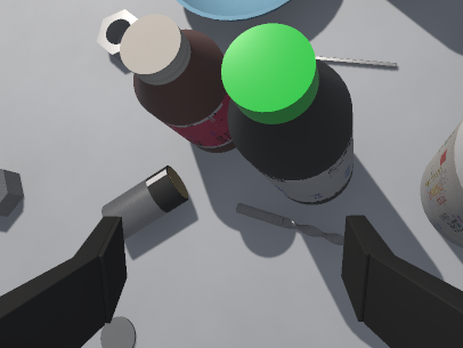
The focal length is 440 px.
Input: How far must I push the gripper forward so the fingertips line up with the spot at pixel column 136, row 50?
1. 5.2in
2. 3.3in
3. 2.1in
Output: 2.
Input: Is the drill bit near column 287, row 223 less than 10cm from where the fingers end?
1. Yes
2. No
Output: 2.
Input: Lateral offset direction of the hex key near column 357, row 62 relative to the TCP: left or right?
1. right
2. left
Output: 1.
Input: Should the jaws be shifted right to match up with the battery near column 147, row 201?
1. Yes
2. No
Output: 2.
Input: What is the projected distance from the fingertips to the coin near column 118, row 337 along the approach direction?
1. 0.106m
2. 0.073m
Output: 1.
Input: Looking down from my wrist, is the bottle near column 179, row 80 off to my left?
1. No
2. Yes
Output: 2.
